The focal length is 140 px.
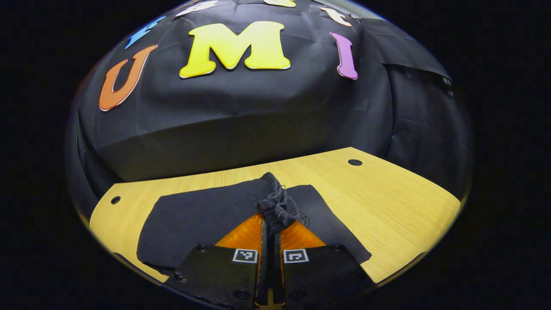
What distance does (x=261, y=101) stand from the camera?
1.133ft

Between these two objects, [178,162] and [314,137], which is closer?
[178,162]

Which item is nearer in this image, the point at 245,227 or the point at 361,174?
the point at 245,227

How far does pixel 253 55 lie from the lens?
282 millimetres

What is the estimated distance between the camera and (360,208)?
0.24 m

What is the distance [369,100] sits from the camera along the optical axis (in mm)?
505

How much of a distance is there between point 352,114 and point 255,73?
429mm

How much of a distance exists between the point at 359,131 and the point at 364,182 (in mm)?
348

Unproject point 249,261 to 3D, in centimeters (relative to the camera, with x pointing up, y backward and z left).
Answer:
(-6.7, -5.7, 1.5)

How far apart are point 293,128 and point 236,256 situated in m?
0.41

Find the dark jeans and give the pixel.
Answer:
(202, 219)

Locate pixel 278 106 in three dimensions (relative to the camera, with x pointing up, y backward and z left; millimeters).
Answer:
(167, -369, -8)

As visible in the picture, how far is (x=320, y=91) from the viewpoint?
39.7 centimetres

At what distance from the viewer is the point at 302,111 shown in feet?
1.33

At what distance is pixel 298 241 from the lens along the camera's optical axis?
0.09 m

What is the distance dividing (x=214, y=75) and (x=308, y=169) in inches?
16.15

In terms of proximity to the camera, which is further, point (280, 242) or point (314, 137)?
point (314, 137)

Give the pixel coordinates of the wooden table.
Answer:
(387, 203)

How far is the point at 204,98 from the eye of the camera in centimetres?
29.4
